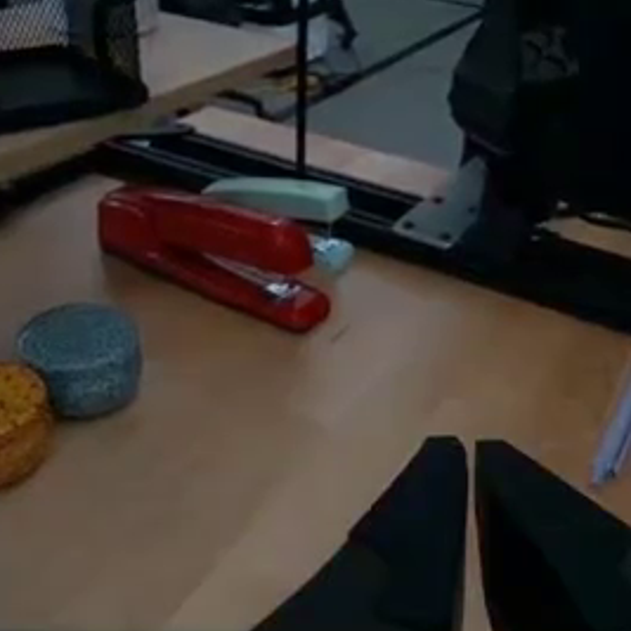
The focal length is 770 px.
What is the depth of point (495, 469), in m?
0.093
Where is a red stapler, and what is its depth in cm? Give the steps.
Pixel: (225, 249)
Edges: (201, 292), (235, 206)
Size in the image = √((235 − 201)² + (292 − 206)²) = 92 px
True size ≈ 6.4 cm
Distance = focal length × true size / size in the image = 770 × 6.4 / 92 = 53.6 cm
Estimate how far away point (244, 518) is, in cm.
37.2
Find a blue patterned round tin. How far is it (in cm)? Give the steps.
Pixel: (76, 341)
Edges: (57, 308), (119, 406)
Size in the image = √((119 − 57)² + (406 − 308)²) = 116 px
True size ≈ 6.5 cm
Distance = focal length × true size / size in the image = 770 × 6.5 / 116 = 43.1 cm
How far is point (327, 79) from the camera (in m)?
3.336
